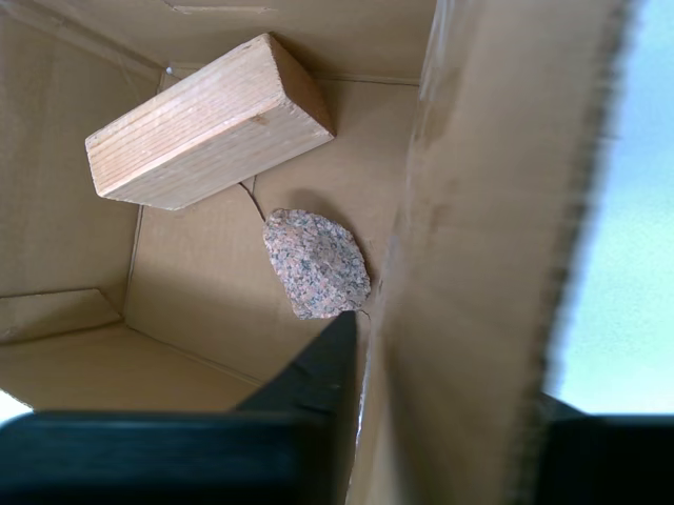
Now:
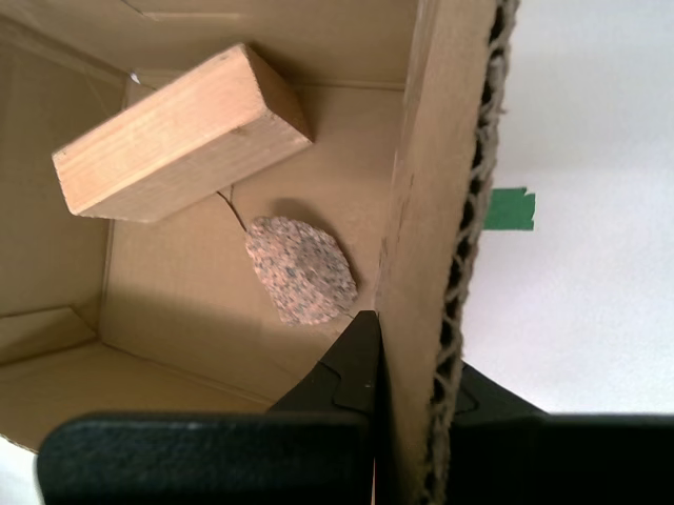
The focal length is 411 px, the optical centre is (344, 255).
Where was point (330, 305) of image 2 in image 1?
[342, 300]
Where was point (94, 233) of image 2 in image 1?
[123, 219]
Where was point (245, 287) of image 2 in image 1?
[262, 278]
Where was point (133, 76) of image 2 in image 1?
[168, 69]
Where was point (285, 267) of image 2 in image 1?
[300, 260]
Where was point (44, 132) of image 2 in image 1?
[81, 119]
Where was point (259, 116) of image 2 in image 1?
[278, 104]
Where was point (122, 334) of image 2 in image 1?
[144, 318]
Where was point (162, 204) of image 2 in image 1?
[186, 192]
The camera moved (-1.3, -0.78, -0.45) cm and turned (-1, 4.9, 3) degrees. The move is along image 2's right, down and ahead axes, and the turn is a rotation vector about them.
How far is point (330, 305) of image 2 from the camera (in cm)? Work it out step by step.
Match in image 1: (342, 300)
Lens distortion: small
With the camera's turn undone = (342, 300) rotated by (1, -4.9, -3) degrees = (309, 294)
Parallax in x = 309 - 330 = -21 px
Pixels from centre = 309 - 344 = -35 px
Depth = (focal length × move right - pixels from centre × move ahead) / parallax = (411 × (-1.3) - (-35) × (-0.45)) / (-21) = (-534.3 - 15.75) / (-21) = -550.05 / (-21) = 26.2 cm
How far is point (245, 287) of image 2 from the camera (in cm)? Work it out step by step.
Match in image 1: (262, 278)
Lens distortion: small
With the camera's turn undone = (262, 278) rotated by (1, -4.9, -3) degrees = (226, 276)
Parallax in x = 226 - 245 = -19 px
Pixels from centre = 226 - 344 = -118 px
Depth = (focal length × move right - pixels from centre × move ahead) / parallax = (411 × (-1.3) - (-118) × (-0.45)) / (-19) = (-534.3 - 53.1) / (-19) = -587.4 / (-19) = 30.9 cm
